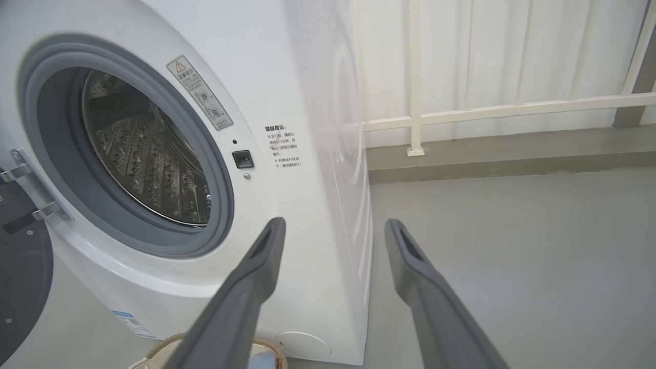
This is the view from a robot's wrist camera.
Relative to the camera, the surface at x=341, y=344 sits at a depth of 16.1 inches.
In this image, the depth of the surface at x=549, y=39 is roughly 31.1 inches.
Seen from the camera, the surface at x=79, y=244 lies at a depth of 17.0 inches.
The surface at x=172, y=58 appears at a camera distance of 9.4 inches.
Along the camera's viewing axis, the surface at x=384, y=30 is 34.6 inches out.
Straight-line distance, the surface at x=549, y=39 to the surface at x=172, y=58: 43.6 inches.
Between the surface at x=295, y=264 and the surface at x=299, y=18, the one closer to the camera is the surface at x=299, y=18.
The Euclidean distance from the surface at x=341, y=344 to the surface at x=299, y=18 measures 17.7 inches.
